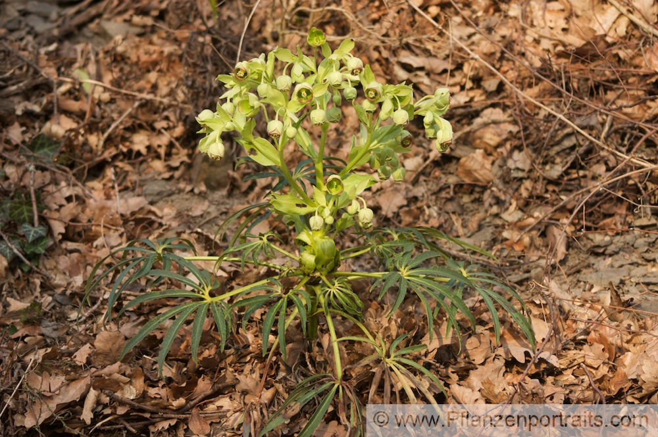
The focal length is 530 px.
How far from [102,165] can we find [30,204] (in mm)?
580

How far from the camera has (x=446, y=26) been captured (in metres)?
3.54

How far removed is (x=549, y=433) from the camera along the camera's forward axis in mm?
1940

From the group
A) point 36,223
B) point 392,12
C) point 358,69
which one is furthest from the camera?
point 392,12

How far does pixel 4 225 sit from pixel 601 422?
298cm

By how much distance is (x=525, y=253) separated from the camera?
2842 millimetres

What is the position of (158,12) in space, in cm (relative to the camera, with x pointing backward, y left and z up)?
(-413, 133, 161)

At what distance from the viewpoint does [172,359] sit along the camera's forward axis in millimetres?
2240

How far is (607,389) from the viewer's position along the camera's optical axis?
2.09 metres

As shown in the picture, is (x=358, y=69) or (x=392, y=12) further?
(x=392, y=12)

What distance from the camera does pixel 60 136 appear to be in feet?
11.0

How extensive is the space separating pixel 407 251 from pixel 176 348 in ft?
3.53

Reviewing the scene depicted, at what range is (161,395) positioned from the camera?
209cm

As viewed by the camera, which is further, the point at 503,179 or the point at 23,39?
the point at 23,39

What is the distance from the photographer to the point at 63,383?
6.74 feet

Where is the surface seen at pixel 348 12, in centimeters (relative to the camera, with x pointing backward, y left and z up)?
(-339, -12, 132)

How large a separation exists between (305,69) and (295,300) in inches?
30.6

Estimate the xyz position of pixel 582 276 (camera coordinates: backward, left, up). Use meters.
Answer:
(-2.64, -1.27, -0.29)

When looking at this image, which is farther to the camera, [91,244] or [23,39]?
[23,39]

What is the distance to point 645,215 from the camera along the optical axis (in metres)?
2.78

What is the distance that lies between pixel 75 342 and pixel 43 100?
6.43 feet

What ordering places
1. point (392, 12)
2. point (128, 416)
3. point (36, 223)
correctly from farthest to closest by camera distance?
point (392, 12) > point (36, 223) > point (128, 416)

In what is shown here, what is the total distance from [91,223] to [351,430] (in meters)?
2.05
